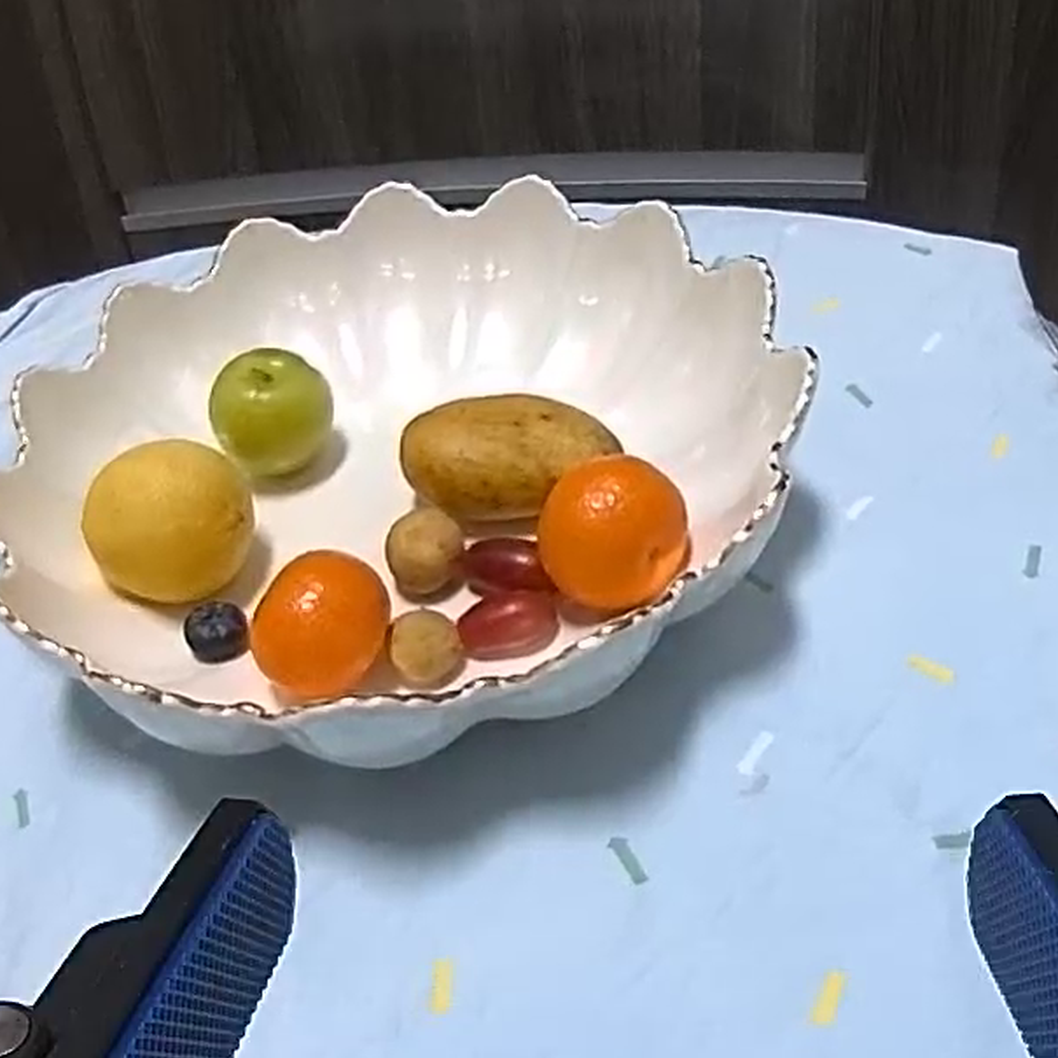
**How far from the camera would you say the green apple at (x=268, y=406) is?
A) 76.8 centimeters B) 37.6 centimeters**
B

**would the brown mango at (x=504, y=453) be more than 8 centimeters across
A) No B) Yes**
A

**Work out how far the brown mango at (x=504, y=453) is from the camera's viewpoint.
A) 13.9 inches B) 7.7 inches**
A

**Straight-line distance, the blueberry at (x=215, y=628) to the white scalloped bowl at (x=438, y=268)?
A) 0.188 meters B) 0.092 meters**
A

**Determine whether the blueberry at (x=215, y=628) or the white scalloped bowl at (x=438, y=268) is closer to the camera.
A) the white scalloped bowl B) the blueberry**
B

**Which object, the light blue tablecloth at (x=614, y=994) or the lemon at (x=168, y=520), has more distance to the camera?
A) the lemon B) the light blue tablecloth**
A

